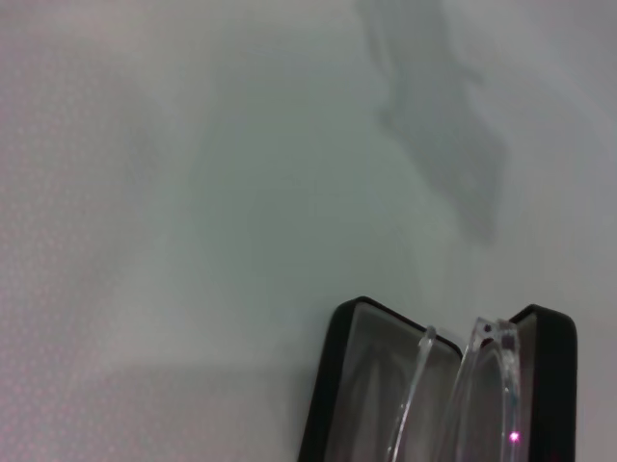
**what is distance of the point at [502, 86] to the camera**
354 millimetres

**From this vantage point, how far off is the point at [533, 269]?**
317 millimetres

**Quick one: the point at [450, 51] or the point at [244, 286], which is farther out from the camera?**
the point at [450, 51]

